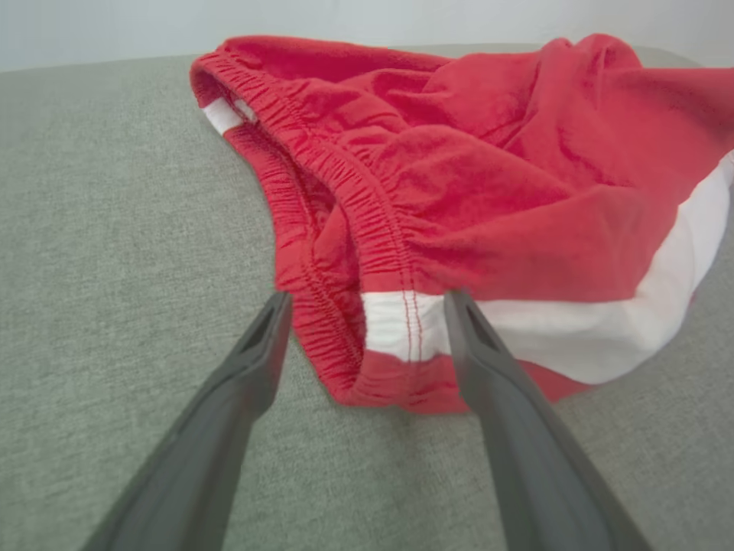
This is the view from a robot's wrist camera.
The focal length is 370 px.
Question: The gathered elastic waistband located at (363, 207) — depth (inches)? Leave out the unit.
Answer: 5.1

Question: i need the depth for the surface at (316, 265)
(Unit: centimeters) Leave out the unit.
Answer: 13.9

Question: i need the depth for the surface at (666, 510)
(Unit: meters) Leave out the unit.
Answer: 0.127

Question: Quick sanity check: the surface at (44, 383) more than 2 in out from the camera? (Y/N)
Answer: Y.

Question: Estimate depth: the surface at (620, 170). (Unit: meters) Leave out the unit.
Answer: 0.173

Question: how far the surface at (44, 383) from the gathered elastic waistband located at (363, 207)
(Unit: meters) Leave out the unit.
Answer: 0.120

